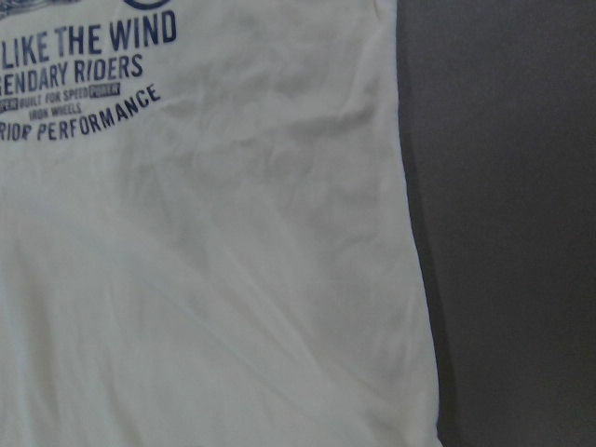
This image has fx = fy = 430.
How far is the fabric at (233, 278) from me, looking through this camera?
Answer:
0.216 metres
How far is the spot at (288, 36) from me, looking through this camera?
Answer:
0.213 metres
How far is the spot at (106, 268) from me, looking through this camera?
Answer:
0.231 metres
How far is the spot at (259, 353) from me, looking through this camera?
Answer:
0.212 metres
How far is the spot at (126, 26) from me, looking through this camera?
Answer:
0.233 metres
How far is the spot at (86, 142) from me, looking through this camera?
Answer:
0.237 metres
